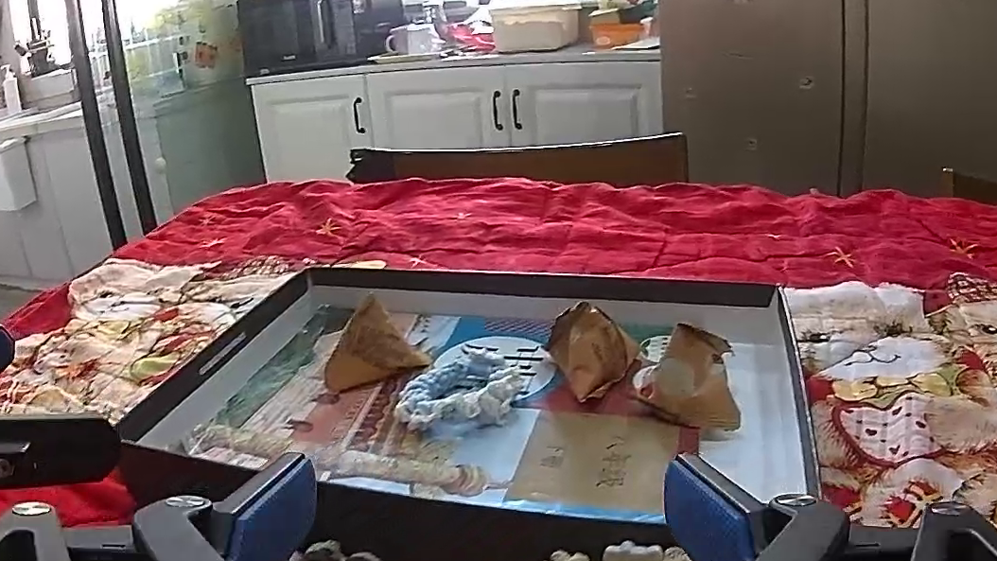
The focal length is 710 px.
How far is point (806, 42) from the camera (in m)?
1.282
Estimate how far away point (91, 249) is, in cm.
243.8
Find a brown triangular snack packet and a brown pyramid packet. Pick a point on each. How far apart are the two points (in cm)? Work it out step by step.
Brown triangular snack packet: at (683, 386), depth ≈ 32.9 cm
Brown pyramid packet: at (373, 348), depth ≈ 39.2 cm
Difference across the image ≈ 15.9 cm
Depth difference = 39.2 - 32.9 = 6.3 cm
Straight-line distance = sqrt(difference across the image^2 + depth difference^2) = sqrt(15.9^2 + 6.3^2) = 17.1 cm
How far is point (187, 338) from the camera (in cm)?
48.6
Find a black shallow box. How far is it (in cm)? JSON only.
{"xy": [457, 540], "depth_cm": 25.6}
